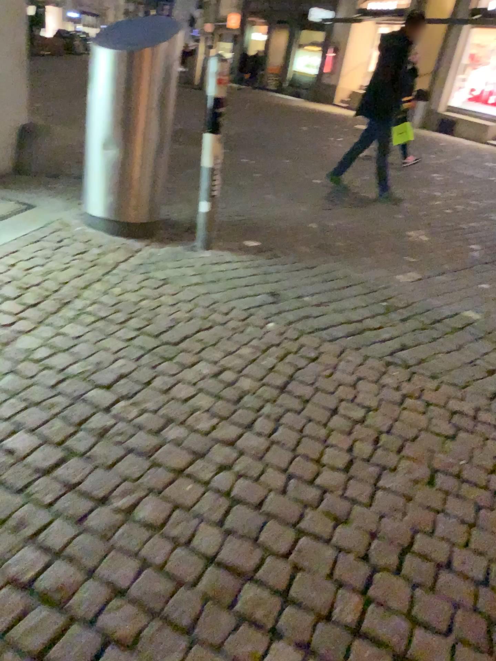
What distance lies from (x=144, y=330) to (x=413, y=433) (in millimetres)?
1249

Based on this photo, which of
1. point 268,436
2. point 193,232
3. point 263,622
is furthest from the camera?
point 193,232

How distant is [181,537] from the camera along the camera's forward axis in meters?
1.54

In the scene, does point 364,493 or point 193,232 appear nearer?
point 364,493

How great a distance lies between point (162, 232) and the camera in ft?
12.4

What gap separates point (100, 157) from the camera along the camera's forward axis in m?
3.28

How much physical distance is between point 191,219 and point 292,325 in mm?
1651

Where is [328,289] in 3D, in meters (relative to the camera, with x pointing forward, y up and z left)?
(3.39, 0.21, -0.50)

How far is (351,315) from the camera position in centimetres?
309

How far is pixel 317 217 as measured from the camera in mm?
4887

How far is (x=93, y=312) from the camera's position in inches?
103

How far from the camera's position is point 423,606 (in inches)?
57.2

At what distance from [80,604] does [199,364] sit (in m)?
1.17

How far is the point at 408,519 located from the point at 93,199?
8.53 feet

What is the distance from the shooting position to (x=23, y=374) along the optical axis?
2088 mm

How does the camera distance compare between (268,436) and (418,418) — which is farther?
(418,418)

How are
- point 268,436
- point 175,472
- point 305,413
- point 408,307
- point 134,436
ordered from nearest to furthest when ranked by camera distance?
point 175,472
point 134,436
point 268,436
point 305,413
point 408,307

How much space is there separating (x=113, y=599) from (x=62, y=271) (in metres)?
1.97

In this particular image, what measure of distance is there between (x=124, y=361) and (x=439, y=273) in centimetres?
261

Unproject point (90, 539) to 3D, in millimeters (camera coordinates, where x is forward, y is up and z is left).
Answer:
(1481, -583, 422)

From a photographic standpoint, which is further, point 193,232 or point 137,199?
point 193,232

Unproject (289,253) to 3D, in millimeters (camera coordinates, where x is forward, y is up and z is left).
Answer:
(3916, 500, -301)

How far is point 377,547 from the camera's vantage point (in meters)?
1.61
